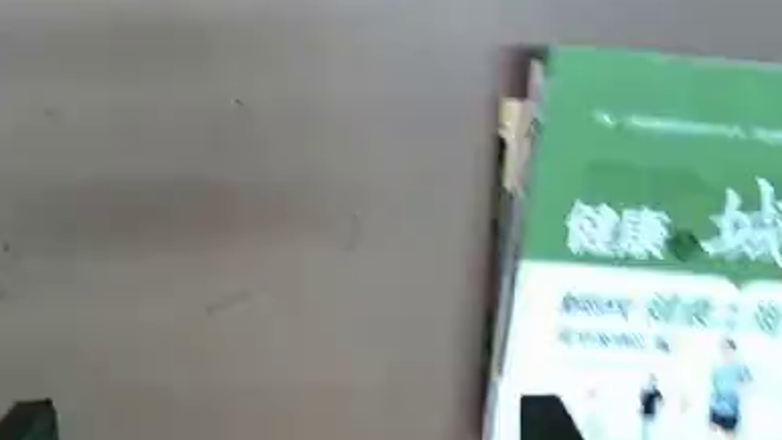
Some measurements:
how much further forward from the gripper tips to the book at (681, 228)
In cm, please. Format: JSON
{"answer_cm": 24.9}
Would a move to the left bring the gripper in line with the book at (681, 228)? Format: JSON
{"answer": false}
